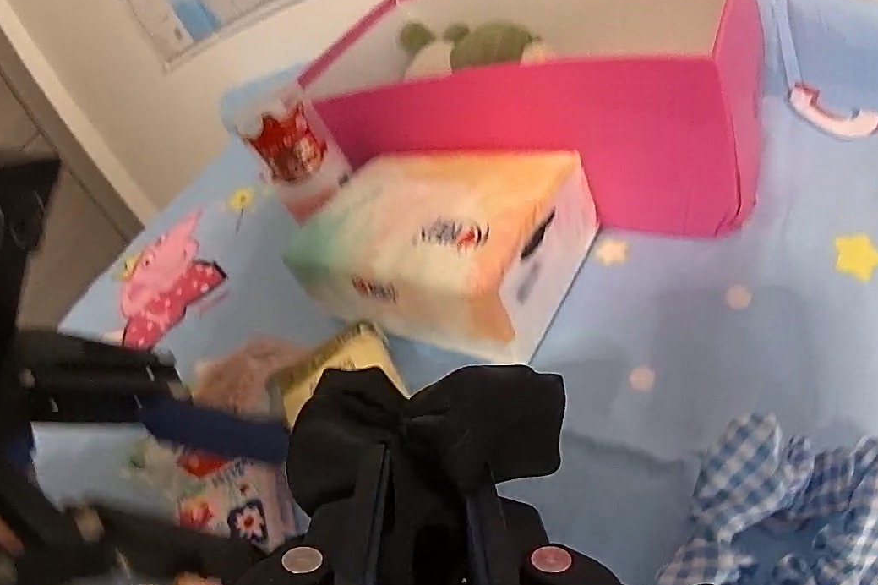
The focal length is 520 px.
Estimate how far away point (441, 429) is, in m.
0.11
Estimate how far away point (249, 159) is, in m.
0.56
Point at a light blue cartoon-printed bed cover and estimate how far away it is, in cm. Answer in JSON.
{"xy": [843, 291], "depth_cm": 16.1}
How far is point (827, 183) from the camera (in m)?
0.20
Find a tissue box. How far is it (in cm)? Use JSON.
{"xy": [458, 253], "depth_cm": 19.1}
